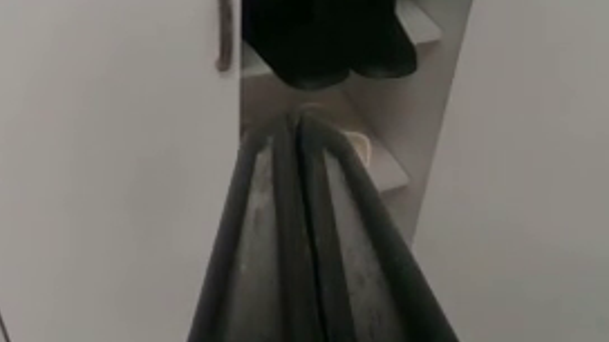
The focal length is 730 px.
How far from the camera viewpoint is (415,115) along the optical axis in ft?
2.732

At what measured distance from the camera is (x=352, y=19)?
0.730 meters

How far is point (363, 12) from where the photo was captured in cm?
73.8

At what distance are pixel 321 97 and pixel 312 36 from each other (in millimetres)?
276

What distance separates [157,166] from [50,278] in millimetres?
147

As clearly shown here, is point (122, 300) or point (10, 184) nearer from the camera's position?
point (10, 184)

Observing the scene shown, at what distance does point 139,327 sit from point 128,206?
7.01 inches

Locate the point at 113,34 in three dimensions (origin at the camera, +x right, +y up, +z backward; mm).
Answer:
(-136, 97, -511)

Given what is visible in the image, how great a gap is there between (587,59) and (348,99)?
0.387 m

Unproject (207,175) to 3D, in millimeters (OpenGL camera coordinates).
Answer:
(-87, -4, -644)

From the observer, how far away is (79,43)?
504mm

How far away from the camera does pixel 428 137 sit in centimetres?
81.2

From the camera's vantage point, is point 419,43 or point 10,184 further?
point 419,43

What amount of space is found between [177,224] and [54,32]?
0.237 meters

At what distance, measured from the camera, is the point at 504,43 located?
0.681m

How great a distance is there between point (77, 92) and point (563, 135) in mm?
448

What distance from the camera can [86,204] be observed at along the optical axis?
23.80 inches

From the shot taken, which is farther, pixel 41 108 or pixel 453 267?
pixel 453 267

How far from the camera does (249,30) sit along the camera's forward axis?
0.705 metres

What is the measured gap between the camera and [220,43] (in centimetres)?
55.1

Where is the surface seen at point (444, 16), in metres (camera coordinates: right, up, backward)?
(0.135, 0.152, -0.736)
